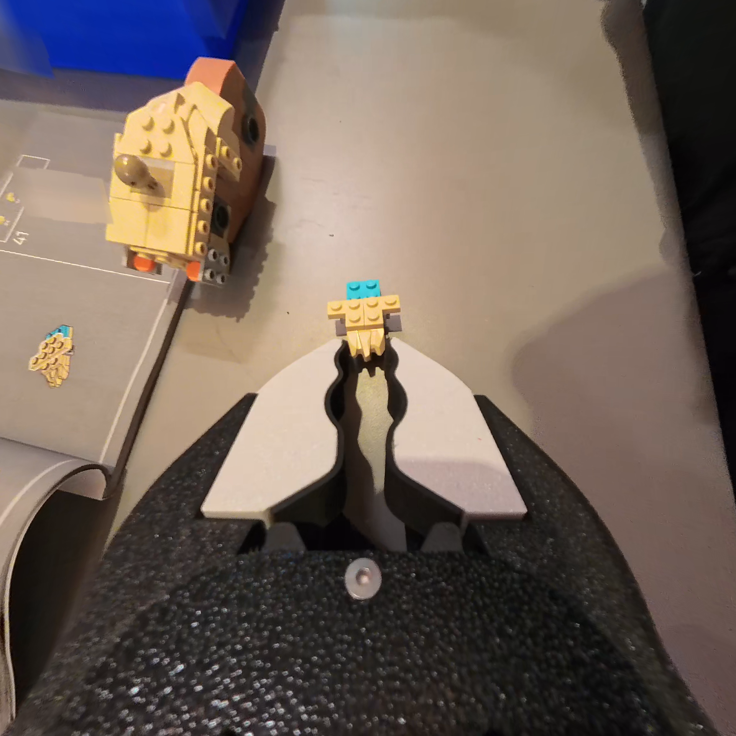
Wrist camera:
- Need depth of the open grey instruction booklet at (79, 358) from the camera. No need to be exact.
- ~149mm
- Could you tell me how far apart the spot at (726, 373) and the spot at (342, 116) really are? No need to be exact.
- ~235mm
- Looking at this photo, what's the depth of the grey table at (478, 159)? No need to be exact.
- ~173mm
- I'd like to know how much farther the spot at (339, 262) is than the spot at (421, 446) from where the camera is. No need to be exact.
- ~84mm
